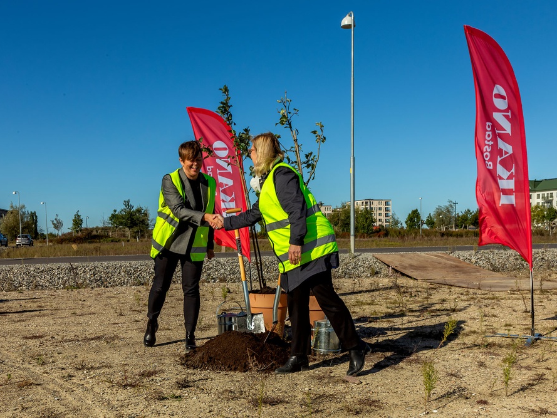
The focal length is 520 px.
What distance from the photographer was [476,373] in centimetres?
389

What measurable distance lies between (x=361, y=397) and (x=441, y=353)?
1528 mm

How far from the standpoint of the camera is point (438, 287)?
30.6ft

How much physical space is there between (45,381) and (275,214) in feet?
6.73

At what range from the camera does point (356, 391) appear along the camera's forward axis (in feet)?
11.3

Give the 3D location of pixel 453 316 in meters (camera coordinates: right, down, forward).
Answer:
(2.14, 1.31, 6.38)

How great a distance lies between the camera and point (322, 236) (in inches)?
147

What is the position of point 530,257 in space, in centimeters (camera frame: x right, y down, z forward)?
(249, 48, 514)

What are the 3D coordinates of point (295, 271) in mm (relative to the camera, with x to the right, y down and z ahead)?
(122, 451, 3753)

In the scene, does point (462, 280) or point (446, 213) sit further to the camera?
point (446, 213)

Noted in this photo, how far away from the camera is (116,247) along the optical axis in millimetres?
27359

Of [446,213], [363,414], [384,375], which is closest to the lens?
[363,414]

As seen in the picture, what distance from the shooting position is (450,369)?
13.2 feet

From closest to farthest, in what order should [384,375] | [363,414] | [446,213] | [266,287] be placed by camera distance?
[363,414], [384,375], [266,287], [446,213]

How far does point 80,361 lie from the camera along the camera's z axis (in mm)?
4353

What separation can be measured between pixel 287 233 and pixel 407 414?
4.71 feet

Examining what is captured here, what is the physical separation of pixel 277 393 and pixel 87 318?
13.3 ft

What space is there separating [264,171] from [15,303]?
6155mm

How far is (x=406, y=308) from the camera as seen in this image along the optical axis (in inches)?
284

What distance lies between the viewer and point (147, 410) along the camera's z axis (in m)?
3.13

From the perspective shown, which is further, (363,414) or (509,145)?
(509,145)

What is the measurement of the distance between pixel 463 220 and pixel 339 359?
69447 mm

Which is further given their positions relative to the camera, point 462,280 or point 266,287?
point 462,280
